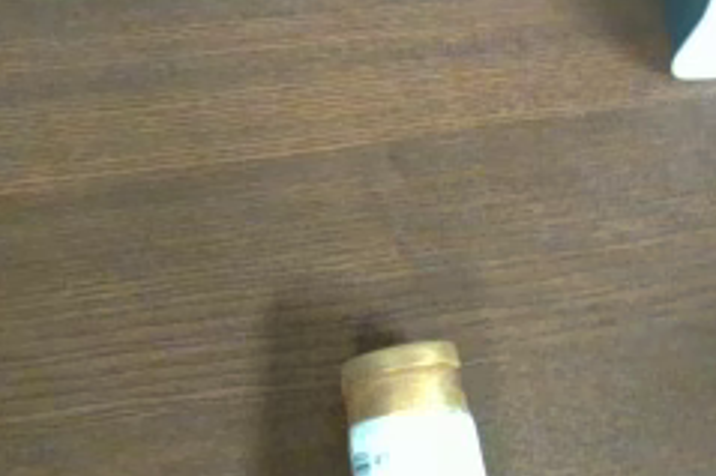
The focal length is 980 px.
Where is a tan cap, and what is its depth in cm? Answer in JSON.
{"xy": [402, 378], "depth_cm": 38.2}
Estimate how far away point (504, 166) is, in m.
0.44
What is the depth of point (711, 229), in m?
0.44
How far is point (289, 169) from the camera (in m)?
0.43
